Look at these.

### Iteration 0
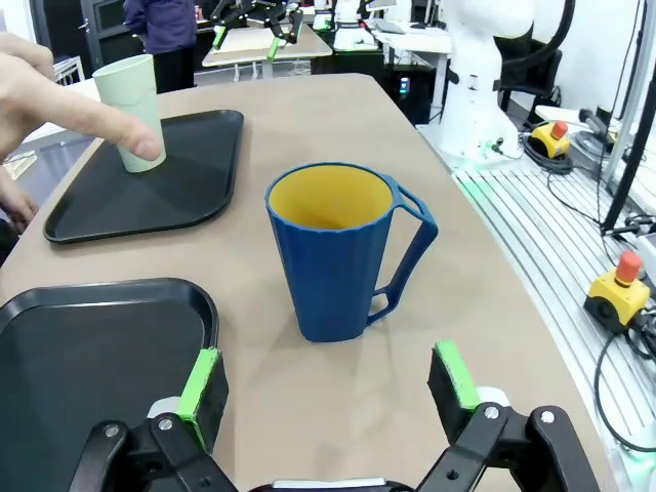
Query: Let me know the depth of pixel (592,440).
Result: The depth is 7.7 inches.
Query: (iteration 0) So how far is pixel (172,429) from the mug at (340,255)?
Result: ~5.4 inches
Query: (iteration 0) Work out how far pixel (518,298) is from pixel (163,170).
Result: ~18.5 inches

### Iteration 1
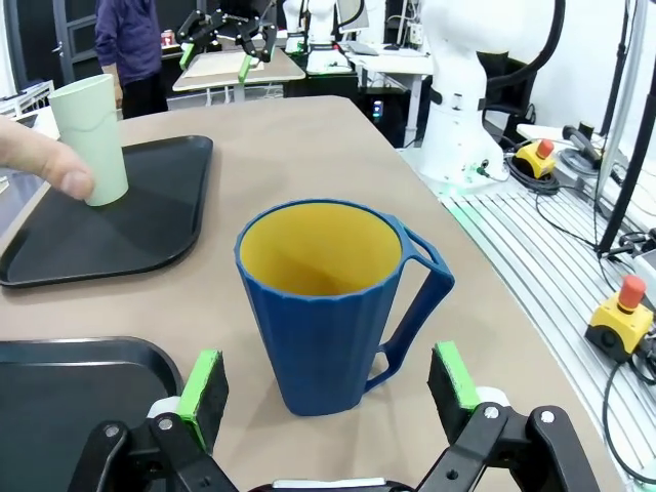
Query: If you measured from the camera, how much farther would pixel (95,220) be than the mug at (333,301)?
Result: Around 9.9 inches deeper.
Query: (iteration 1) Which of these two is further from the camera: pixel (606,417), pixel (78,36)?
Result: It would be pixel (78,36).
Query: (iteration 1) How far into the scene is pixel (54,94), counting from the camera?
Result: Somewhere near 12.8 inches.
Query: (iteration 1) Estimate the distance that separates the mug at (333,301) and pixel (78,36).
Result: approx 199.9 inches
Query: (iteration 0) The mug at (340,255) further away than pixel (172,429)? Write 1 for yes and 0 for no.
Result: 1
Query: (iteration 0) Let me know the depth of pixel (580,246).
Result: Somewhere near 22.2 inches.
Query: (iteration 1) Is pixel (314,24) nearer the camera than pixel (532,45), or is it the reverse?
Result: Going with pixel (314,24).
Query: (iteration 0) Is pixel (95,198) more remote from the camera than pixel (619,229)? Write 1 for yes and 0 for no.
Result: 0
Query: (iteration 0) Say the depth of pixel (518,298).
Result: The camera is 11.9 inches from pixel (518,298).
